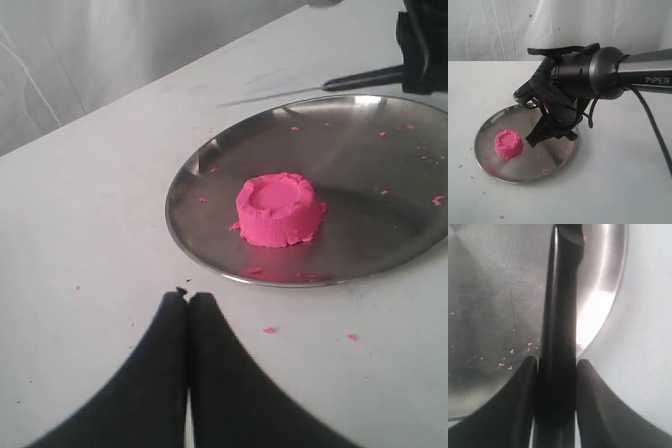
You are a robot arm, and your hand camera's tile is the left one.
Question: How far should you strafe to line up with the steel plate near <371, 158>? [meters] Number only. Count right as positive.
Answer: 0.16

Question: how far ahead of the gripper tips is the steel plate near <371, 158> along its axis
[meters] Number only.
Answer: 0.29

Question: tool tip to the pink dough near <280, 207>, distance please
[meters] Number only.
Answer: 0.24

